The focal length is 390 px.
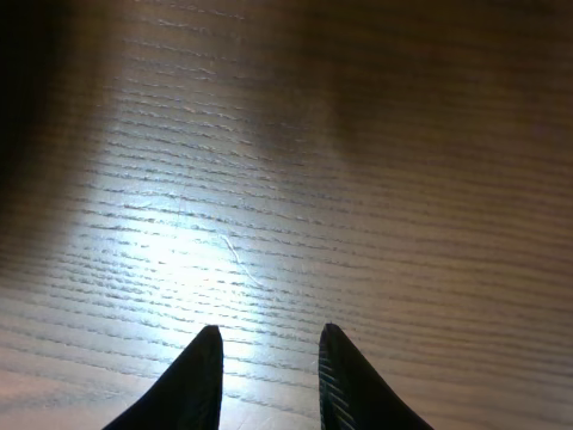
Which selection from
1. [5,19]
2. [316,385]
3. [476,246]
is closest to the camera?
[5,19]

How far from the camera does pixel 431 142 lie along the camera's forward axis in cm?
13.7

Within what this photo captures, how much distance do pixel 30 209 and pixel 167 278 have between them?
2.24 inches

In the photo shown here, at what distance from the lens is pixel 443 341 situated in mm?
165

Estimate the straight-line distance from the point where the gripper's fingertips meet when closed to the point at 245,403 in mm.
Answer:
95

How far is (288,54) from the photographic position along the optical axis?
12.5 centimetres

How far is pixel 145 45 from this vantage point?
0.12m

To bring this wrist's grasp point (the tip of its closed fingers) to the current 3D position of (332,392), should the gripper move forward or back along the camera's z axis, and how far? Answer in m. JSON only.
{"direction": "back", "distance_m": 0.018}

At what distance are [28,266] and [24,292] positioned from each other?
0.01 m

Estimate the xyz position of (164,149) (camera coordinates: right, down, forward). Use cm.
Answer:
(-4.3, -2.3, 13.4)

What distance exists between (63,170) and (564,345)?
21.3 cm

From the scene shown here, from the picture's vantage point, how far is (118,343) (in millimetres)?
161

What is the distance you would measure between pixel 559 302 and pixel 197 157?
0.15 metres

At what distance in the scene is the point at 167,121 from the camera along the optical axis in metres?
0.13

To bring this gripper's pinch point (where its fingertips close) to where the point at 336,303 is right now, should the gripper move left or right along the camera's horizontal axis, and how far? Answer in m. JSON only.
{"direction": "right", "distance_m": 0.024}

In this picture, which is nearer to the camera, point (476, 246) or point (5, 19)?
point (5, 19)

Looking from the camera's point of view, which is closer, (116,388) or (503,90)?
(503,90)

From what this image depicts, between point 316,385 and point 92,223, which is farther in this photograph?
point 316,385

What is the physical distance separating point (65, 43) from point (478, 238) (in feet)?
0.53

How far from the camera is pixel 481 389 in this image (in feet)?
0.57

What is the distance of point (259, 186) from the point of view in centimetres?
14.0

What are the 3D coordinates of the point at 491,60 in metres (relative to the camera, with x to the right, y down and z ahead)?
(0.067, -0.051, 0.128)

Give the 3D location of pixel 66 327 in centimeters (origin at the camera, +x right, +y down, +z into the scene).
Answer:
(-9.2, 4.7, 15.8)

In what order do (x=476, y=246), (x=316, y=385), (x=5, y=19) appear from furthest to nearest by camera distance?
1. (x=316, y=385)
2. (x=476, y=246)
3. (x=5, y=19)

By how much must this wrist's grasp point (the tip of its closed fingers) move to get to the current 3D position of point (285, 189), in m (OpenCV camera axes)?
(0.004, -0.044, 0.046)

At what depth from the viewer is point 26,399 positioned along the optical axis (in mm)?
170

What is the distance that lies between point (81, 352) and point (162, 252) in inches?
2.44
